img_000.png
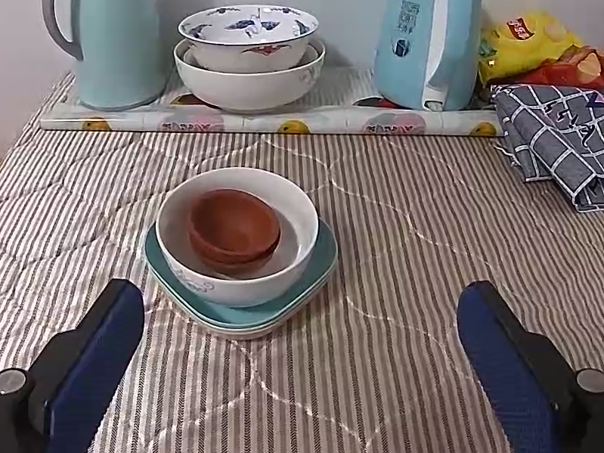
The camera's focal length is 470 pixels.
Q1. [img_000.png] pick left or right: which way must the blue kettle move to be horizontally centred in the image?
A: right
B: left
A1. B

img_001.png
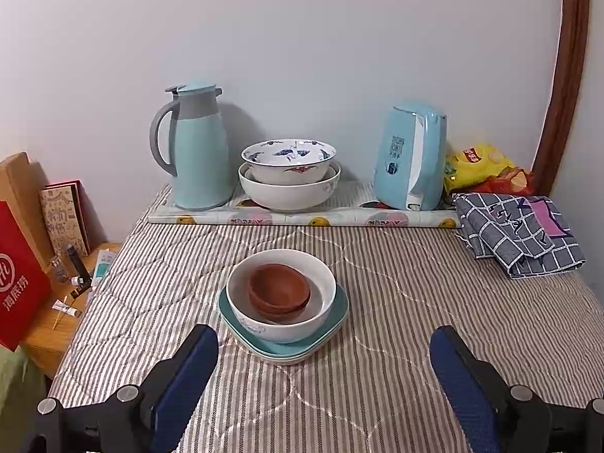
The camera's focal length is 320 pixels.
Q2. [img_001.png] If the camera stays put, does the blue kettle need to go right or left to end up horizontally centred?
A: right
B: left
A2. B

